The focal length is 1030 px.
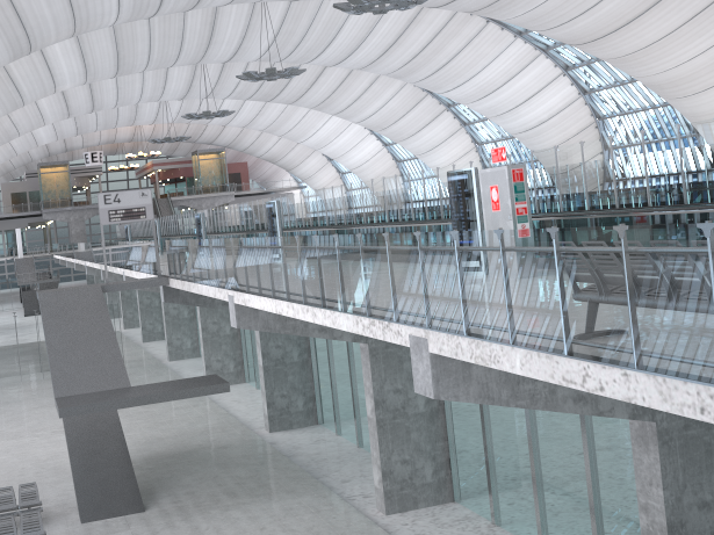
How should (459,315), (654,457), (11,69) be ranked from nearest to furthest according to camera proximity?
(459,315)
(654,457)
(11,69)

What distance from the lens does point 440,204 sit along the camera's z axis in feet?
84.8

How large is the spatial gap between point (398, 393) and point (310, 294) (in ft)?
23.4

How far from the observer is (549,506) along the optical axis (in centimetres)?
1844

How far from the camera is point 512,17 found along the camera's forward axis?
175 ft

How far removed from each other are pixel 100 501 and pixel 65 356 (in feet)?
11.4

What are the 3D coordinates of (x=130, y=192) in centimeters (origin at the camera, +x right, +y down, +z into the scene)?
(-661, -220, 2981)

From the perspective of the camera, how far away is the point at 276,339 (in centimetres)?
3136

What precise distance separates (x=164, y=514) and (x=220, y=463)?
439 cm

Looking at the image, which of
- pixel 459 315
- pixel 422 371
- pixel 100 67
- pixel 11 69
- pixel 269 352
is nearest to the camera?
pixel 459 315

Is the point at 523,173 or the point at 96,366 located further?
the point at 96,366

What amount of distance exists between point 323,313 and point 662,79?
4481cm

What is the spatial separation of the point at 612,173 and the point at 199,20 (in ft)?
147

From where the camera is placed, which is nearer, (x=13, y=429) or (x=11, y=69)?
(x=13, y=429)

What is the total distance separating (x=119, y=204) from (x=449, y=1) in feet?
89.0

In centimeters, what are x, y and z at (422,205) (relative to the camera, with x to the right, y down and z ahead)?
(170, -162, 2705)

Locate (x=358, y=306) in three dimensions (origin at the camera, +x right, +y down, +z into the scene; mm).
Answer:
(12, 505, 13373)

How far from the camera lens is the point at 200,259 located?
23.8m

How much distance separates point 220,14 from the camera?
5931 centimetres

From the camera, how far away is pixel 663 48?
52.4 metres

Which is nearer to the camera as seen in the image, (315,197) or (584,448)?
(584,448)

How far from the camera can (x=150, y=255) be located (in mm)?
31950

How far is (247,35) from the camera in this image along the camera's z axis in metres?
62.2
